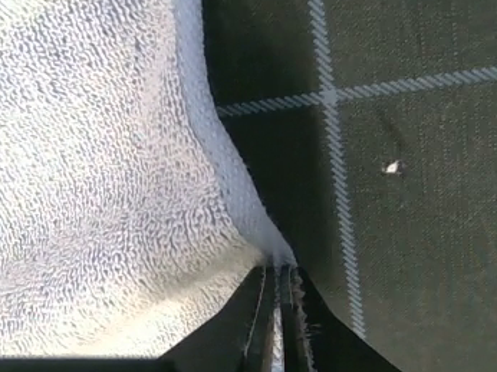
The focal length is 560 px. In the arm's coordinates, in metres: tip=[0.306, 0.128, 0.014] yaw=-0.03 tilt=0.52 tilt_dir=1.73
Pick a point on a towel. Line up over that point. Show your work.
Towel: at (40, 194)
Going straight down, the gripper lands at: (276, 281)
Offset right in the picture ~ -0.062 m
Offset up in the picture ~ 0.023 m
Picture right, in the arm's axes = (cos(yaw), sin(yaw)) = (cos(-0.03), sin(-0.03)) = (1.000, -0.030)
Picture up, in the arm's axes = (-sin(yaw), cos(yaw)) = (0.030, 1.000)
Move = offset right * picture right + offset up * picture up = -0.062 * (1.000, -0.030) + 0.023 * (0.030, 1.000) = (-0.061, 0.025) m
Target = tip + move = (0.306, 0.128) + (-0.061, 0.025) = (0.245, 0.153) m
Length of the move = sqrt((-0.061)**2 + 0.025**2) = 0.066 m
Lined up before the move (within 0.02 m)? 0.066 >= 0.02, so no
